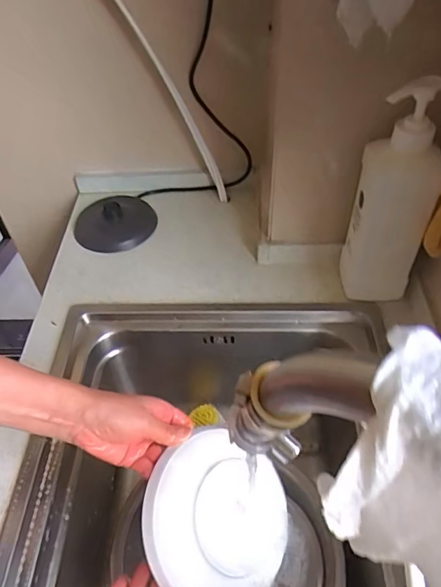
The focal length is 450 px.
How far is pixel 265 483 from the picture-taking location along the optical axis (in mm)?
467

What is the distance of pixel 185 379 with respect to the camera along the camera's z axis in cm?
77.0

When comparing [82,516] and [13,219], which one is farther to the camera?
[13,219]

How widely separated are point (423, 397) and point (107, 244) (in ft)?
2.136

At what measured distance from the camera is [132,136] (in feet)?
2.490

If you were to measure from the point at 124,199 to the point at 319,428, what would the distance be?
49.2cm

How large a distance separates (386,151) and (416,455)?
454 mm

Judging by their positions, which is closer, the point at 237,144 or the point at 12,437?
the point at 12,437

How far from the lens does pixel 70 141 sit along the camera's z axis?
77.8 cm

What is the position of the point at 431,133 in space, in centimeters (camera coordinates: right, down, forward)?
(22.1, -16.8, 49.2)

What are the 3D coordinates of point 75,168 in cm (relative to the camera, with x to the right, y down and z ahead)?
(-26.1, -22.4, 80.7)

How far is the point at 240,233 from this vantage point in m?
0.746

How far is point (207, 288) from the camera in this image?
666mm

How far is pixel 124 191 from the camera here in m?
0.813

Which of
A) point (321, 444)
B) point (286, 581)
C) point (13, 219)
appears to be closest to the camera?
point (286, 581)

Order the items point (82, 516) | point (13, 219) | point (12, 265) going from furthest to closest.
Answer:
point (12, 265) > point (13, 219) > point (82, 516)

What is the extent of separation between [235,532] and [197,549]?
0.041 metres

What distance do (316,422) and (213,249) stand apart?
0.318 m

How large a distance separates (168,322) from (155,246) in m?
0.152

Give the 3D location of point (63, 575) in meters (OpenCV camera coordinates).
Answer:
(-0.219, 0.392, 0.608)

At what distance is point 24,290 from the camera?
1725mm

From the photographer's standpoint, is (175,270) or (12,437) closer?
(12,437)

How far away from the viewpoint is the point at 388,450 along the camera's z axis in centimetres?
13.5
